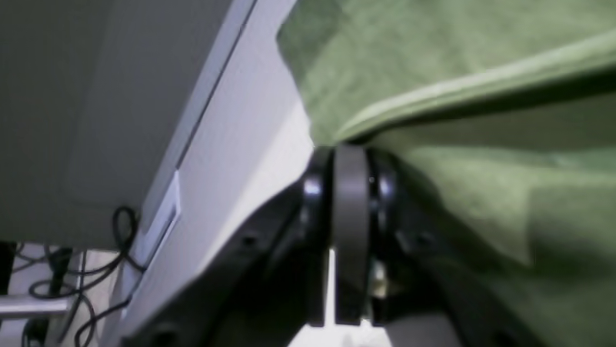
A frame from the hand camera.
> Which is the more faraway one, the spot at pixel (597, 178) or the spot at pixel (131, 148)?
spot at pixel (131, 148)
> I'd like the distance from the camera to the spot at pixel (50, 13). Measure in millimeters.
431
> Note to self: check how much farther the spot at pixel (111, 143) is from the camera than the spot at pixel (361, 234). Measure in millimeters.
447
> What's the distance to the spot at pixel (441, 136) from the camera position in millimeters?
150
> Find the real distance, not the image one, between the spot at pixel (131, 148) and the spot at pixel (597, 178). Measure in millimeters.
536
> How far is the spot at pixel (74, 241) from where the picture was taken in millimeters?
621
